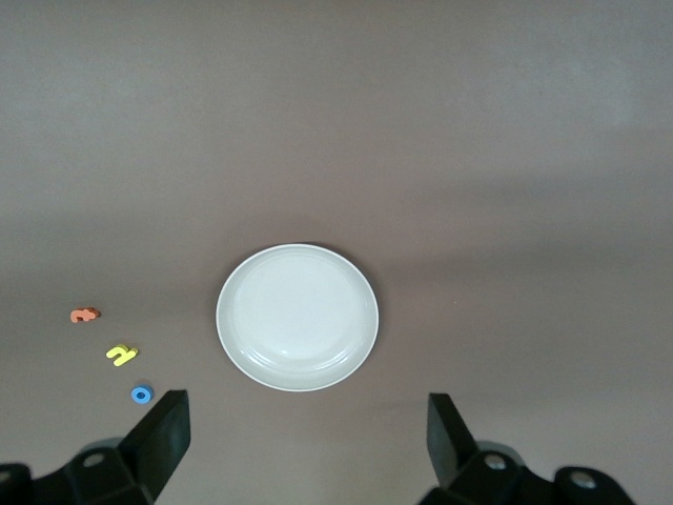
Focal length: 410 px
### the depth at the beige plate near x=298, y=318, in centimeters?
about 51.7 centimeters

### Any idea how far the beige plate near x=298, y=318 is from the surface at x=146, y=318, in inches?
about 7.6 inches

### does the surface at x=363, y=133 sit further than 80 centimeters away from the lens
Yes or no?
no

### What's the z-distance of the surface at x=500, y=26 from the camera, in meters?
about 0.429 meters

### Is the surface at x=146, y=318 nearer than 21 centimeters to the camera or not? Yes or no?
no

